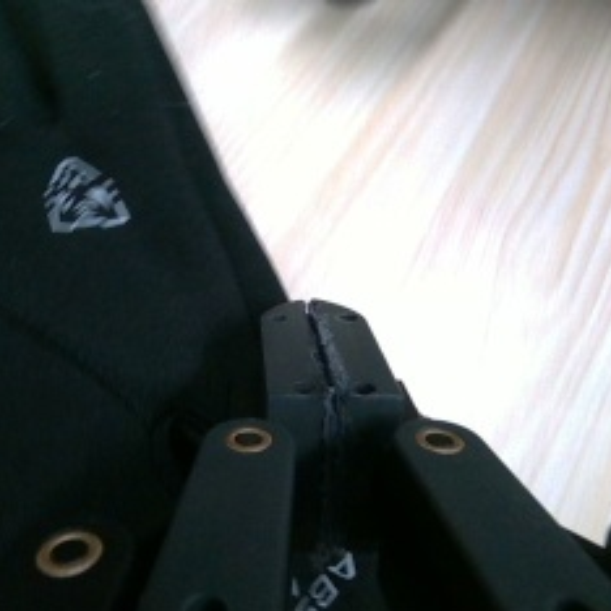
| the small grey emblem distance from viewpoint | 11 centimetres |
